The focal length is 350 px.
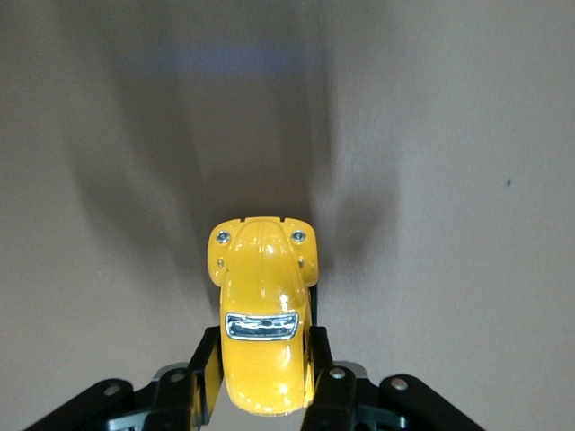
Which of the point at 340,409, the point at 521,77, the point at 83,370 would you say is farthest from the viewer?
the point at 83,370

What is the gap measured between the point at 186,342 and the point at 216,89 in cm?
12.8

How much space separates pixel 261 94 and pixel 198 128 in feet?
0.098

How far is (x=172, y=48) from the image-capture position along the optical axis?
0.134 m

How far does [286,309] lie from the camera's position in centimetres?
12.8

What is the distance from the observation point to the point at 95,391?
4.16 inches

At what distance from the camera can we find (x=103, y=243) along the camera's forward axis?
164 millimetres

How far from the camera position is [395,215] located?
154mm

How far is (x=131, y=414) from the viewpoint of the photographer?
4.08 inches

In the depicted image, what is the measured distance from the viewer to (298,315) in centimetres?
13.0

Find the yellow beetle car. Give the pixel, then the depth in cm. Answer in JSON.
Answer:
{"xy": [263, 310], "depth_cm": 12.7}

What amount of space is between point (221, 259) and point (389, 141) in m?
0.083

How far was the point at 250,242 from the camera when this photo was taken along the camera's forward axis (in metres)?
0.133

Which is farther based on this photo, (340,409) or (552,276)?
(552,276)

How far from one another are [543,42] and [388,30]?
0.189 ft

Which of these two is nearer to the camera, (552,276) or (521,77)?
(521,77)

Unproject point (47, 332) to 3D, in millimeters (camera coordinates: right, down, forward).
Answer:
(-130, 62, 184)

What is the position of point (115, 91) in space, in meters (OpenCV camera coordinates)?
(-0.071, -0.051, 0.140)
